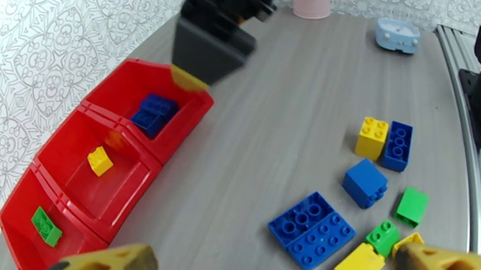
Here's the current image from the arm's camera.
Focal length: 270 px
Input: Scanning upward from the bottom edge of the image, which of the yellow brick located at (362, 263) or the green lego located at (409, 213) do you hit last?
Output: The green lego.
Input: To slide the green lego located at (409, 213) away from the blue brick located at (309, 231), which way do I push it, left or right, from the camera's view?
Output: Right.
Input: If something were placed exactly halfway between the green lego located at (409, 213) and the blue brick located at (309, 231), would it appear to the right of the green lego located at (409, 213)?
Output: No.
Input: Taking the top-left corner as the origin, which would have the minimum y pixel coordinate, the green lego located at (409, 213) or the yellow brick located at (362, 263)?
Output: The green lego.
